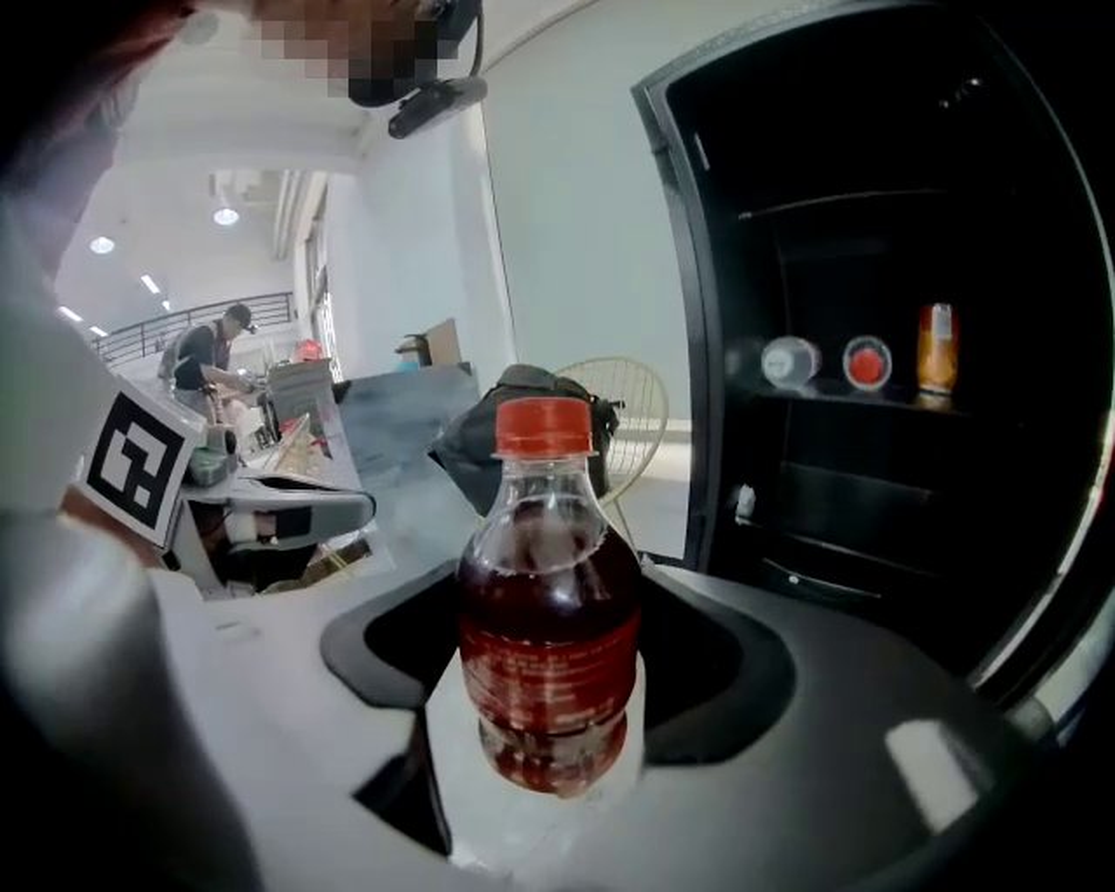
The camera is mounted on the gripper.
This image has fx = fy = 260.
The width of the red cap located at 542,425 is 2.1 cm.
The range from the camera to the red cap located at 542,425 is 8.5 cm.
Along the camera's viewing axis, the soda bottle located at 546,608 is 7.3 cm out.
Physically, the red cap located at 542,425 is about 3.3 cm in length.
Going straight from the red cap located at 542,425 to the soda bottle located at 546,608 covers 5.8 cm.
